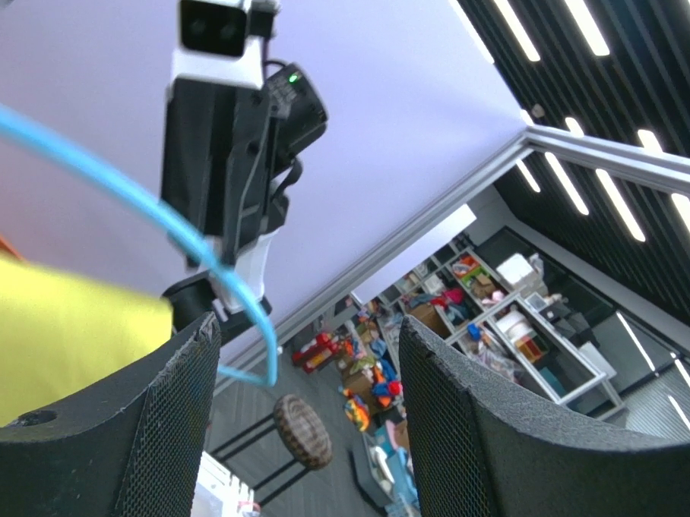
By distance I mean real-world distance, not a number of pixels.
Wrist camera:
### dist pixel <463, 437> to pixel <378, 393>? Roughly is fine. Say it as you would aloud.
Four hundred eighty-two centimetres

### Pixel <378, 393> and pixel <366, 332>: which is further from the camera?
Pixel <366, 332>

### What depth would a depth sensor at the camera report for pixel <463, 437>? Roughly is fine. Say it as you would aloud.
Nine centimetres

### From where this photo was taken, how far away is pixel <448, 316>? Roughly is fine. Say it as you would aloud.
Five hundred seventy-four centimetres

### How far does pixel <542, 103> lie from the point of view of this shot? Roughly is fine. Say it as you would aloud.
Three hundred seventy-nine centimetres

